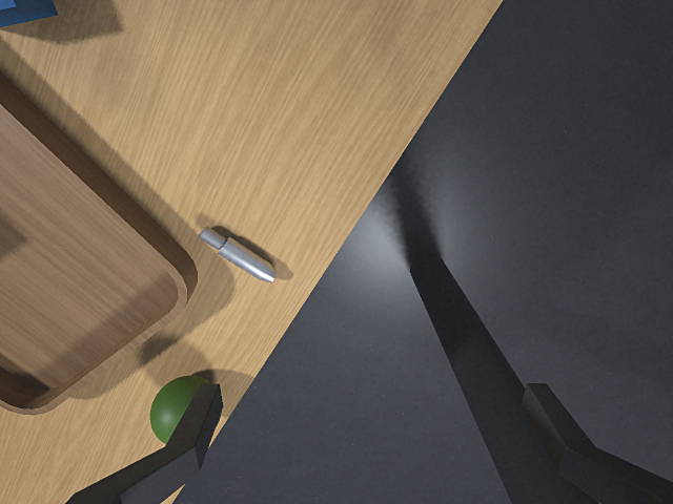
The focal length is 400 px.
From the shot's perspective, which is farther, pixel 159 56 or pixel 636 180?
pixel 636 180

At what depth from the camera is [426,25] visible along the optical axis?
188mm

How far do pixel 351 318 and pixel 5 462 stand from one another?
843mm

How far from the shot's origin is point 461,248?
3.323 ft

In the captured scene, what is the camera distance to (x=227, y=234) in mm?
228

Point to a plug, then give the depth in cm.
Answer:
(239,255), 22.2 cm

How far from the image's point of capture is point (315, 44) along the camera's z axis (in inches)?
7.48

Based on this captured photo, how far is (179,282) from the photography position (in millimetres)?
217

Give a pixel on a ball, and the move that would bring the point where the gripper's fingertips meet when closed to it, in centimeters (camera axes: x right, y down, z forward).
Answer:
(172,404), offset (-10.9, 4.0, 9.6)

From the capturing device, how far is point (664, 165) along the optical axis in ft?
3.093

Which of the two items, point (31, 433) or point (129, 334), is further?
point (31, 433)

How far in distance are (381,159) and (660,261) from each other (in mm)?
1181

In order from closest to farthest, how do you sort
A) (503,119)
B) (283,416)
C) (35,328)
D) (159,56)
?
(159,56) → (35,328) → (503,119) → (283,416)

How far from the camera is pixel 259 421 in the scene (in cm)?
123.4

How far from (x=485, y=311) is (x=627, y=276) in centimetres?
38.1

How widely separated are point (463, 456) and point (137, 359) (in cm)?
135.3

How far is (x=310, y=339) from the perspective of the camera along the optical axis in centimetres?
111.3

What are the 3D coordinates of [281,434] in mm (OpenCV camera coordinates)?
(-174, 574, 1260)

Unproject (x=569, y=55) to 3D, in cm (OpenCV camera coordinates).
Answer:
(48.6, -41.1, 83.5)
